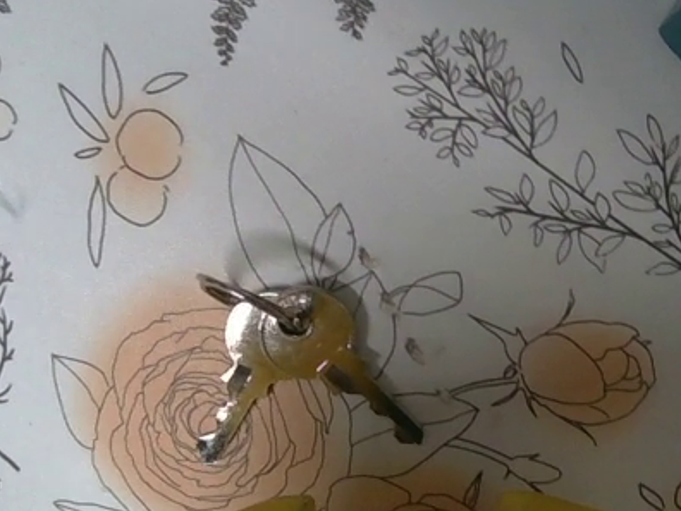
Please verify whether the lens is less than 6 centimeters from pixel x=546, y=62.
Nope.

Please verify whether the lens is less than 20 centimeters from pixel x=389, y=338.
Yep.

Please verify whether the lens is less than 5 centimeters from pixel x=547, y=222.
Nope.

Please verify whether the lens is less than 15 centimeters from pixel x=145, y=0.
Yep.

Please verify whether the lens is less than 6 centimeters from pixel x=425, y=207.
Nope.

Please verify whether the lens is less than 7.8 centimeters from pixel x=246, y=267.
Nope.

